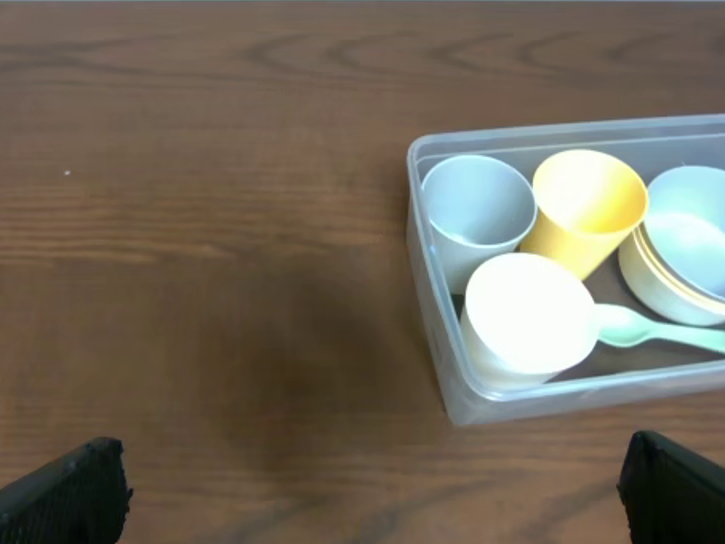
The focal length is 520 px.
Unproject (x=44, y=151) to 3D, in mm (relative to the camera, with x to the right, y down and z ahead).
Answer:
(-281, -106, 457)

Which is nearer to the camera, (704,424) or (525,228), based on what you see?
(525,228)

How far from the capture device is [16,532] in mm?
67

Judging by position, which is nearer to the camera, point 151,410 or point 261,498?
point 261,498

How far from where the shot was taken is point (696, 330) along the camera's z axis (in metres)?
0.380

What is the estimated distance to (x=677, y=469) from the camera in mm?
78

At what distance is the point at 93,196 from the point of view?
0.435 meters

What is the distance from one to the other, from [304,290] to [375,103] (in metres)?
0.220

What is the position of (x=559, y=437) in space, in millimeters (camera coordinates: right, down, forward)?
(133, 112, 349)

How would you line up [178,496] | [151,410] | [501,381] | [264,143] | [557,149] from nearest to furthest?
[501,381], [178,496], [151,410], [557,149], [264,143]

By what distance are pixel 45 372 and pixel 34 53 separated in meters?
0.355

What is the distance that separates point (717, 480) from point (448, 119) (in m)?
0.471

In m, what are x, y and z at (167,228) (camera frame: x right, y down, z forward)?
(-0.158, -0.036, 0.421)

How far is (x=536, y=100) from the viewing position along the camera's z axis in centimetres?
52.9

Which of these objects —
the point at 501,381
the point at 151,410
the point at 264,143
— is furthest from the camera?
the point at 264,143

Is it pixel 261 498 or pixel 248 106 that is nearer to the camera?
pixel 261 498

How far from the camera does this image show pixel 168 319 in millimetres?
380

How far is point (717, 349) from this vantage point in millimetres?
378

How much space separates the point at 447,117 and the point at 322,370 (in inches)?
11.17

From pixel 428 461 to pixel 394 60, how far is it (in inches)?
15.96

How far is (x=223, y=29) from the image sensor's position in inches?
21.99

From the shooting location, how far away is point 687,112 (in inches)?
20.94

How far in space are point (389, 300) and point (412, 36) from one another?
1.084ft
